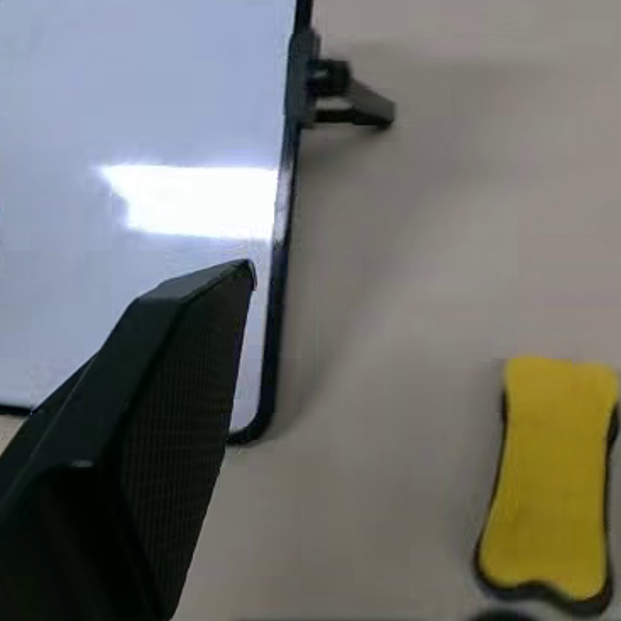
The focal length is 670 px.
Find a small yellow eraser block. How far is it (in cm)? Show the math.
Location: (542, 549)
Edges: (540, 595), (571, 362)
Apparent span = sqrt((571 - 540)^2 + (595 - 362)^2) = 235 px
Actual span ≈ 7.0 cm
Distance = focal length * actual span / apparent span = 670 * 7.0 / 235 = 20.0 cm
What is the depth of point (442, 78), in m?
0.312
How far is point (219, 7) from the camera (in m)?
0.241
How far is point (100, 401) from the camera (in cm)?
6.5
